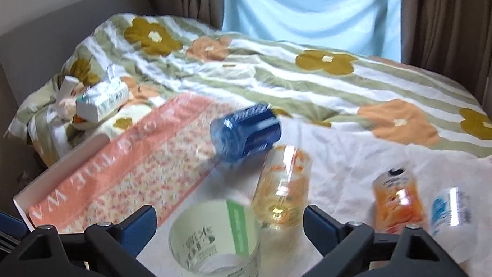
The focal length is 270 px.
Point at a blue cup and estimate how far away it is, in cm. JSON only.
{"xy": [246, 132], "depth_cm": 35.2}
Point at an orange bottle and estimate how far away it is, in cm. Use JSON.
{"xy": [395, 198], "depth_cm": 23.5}
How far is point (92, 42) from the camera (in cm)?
110.7
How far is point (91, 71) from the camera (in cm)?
102.3
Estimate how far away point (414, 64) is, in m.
1.162
